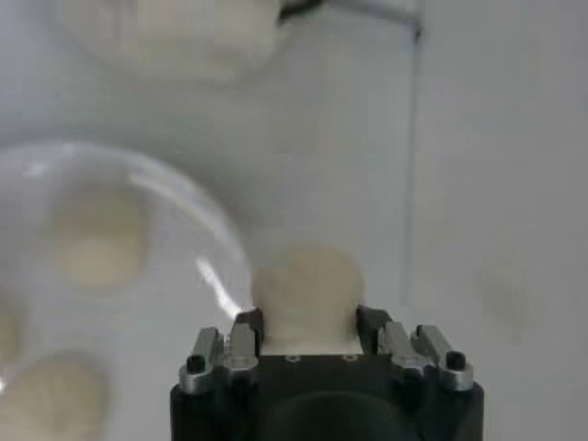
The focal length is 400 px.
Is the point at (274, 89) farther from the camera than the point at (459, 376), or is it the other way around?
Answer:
the point at (274, 89)
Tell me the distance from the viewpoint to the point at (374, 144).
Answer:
48.2 cm
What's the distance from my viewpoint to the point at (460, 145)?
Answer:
46.8 cm
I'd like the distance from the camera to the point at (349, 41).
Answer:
46.9 cm
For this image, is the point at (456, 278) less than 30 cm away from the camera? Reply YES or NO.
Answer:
NO
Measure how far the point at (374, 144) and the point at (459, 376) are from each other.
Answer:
37.1 cm
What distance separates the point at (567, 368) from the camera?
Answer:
48.1 cm
